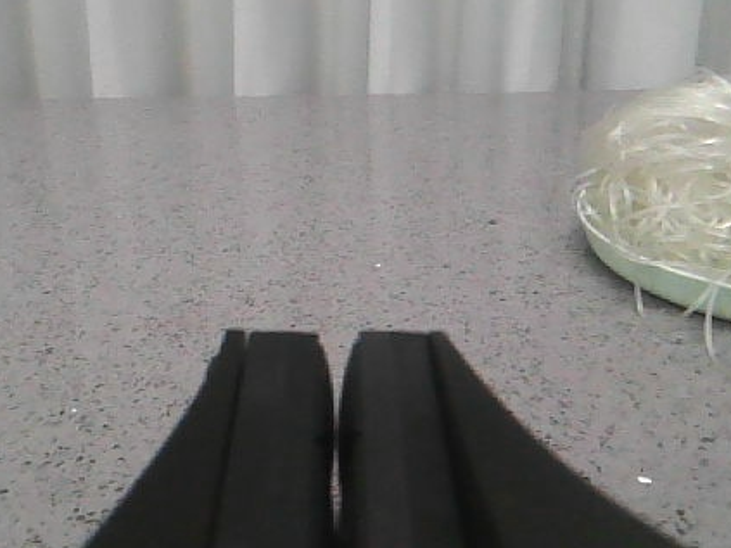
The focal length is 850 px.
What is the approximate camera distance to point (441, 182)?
0.540m

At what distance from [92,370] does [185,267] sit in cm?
10.0

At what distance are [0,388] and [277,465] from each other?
0.267m

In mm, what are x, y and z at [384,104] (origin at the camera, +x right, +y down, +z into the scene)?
(17, -151, 747)

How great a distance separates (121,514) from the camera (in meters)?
0.077

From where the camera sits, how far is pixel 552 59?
784 millimetres

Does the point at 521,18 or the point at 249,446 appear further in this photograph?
the point at 521,18

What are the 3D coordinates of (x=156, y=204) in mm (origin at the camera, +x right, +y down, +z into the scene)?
(-126, -42, 506)

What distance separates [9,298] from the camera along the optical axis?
389 mm

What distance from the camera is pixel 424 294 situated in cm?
39.1

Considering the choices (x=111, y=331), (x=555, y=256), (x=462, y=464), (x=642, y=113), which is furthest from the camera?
(x=555, y=256)

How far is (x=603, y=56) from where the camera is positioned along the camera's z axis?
0.800m

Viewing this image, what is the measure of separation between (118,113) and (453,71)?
31.3 centimetres

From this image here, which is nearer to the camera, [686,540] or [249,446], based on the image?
[249,446]

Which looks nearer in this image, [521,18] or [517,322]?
[517,322]

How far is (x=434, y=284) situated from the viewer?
1.313 feet

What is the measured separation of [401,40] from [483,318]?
1.513 feet

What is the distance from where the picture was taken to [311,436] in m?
0.092

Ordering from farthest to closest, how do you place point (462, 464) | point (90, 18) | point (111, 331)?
point (90, 18) > point (111, 331) > point (462, 464)

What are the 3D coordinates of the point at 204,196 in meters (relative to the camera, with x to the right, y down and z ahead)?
(-0.099, -0.048, 0.519)

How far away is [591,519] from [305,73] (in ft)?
2.452

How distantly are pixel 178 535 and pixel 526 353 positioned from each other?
27.9 cm

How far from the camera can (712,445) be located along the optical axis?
11.34 inches
